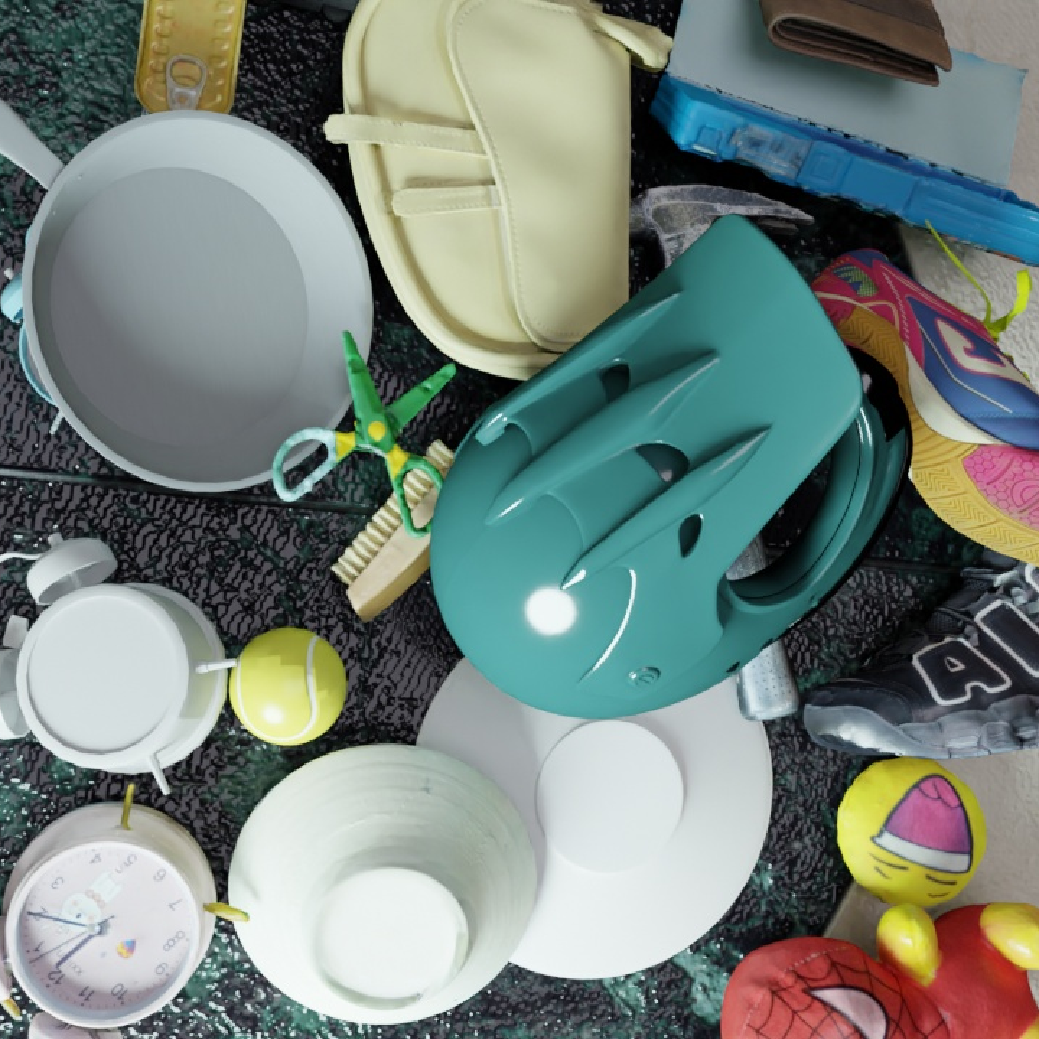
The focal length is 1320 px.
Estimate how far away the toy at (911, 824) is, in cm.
81.9
